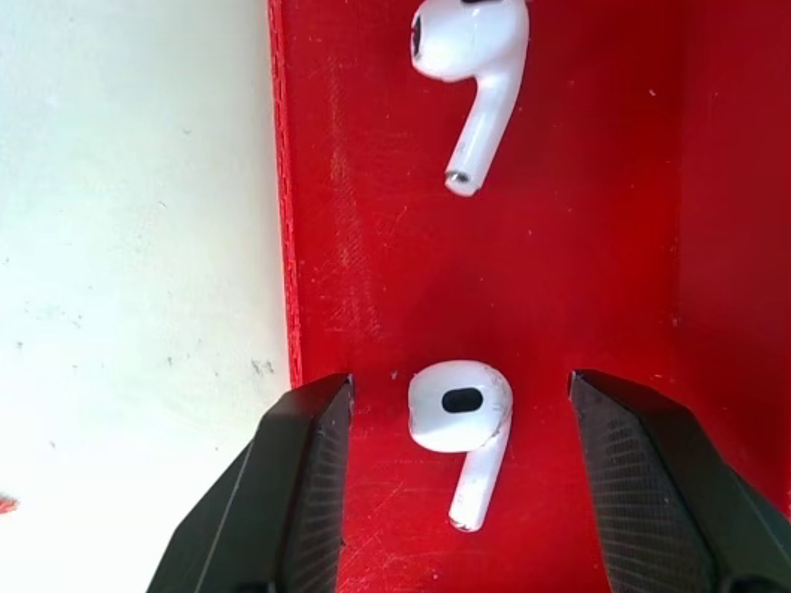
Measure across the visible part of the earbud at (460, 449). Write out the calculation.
True size ≈ 3.5 cm
Edges: (460, 362), (460, 529)
Apparent size = 529 - 362 = 167 px
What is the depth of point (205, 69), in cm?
11.5
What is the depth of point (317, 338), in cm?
11.8
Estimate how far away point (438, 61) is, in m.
0.098
